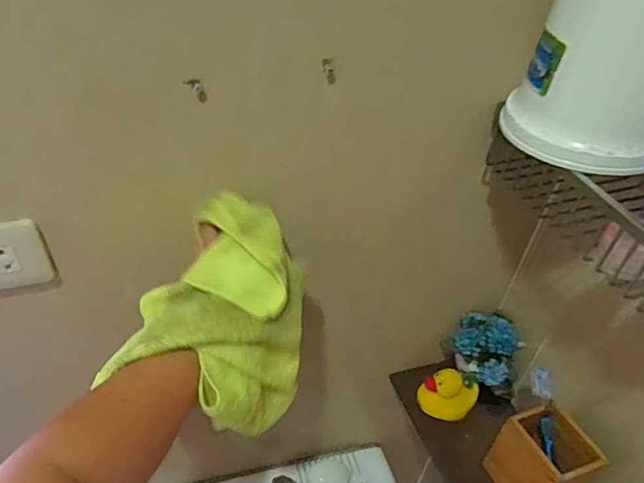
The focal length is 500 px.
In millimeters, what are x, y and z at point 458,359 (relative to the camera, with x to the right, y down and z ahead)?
(201, 183, 769)

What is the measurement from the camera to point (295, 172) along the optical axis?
2.006 feet

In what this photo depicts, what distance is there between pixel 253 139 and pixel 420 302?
0.351m

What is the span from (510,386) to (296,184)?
0.437 m

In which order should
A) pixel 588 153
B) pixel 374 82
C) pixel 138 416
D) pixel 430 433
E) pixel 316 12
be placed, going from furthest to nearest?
pixel 430 433, pixel 374 82, pixel 316 12, pixel 588 153, pixel 138 416

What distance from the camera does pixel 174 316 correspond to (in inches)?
16.40

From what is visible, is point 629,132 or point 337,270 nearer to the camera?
point 629,132

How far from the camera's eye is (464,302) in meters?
0.752

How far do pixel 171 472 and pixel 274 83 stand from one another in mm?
1215

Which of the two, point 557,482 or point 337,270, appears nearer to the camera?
point 557,482

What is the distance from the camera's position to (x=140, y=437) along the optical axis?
0.347 m

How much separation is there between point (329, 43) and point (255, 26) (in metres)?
0.080

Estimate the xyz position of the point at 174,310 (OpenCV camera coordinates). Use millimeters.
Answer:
(-132, 62, 425)

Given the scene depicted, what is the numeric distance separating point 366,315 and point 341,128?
0.948 feet

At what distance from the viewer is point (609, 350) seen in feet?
1.901

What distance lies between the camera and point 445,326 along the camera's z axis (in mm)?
767

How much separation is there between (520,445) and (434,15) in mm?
480

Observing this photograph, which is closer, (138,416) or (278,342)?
(138,416)

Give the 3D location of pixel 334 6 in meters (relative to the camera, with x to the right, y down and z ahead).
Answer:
(0.007, -0.222, 0.534)

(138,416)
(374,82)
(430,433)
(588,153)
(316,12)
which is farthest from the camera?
(430,433)

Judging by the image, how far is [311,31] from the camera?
53.9cm

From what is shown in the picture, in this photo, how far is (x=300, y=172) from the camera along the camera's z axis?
617 mm

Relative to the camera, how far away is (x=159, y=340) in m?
0.401
